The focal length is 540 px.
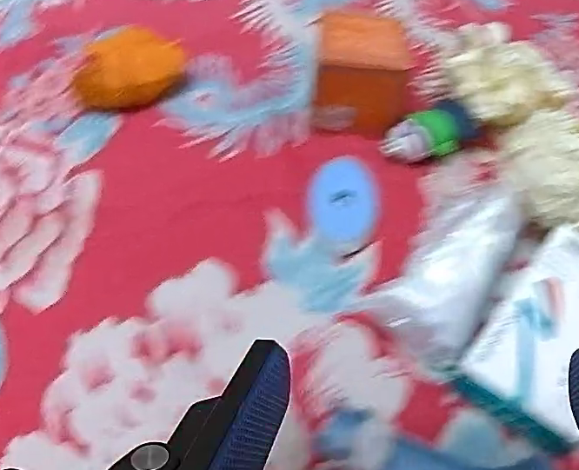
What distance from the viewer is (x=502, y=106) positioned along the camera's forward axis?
24.3 cm

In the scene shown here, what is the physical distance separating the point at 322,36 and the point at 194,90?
8.0cm

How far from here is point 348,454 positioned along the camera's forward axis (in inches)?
6.07

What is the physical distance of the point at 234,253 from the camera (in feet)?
0.710

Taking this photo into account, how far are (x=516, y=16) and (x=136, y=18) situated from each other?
0.925 feet

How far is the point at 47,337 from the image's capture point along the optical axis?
0.190 meters

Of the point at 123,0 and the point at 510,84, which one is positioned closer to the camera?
the point at 510,84

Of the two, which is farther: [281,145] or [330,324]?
[281,145]

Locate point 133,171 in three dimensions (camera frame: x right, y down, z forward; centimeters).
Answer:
(-7.4, -2.8, 24.3)

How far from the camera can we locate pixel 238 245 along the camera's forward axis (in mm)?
219

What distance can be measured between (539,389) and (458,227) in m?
0.068

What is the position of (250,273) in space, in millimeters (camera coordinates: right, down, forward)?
(-15, 15, 211)

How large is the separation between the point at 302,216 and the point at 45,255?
114 mm

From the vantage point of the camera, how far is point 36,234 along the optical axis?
0.219 m

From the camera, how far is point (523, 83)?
245mm

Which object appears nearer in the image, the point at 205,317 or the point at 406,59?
the point at 205,317

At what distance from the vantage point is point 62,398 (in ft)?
0.578
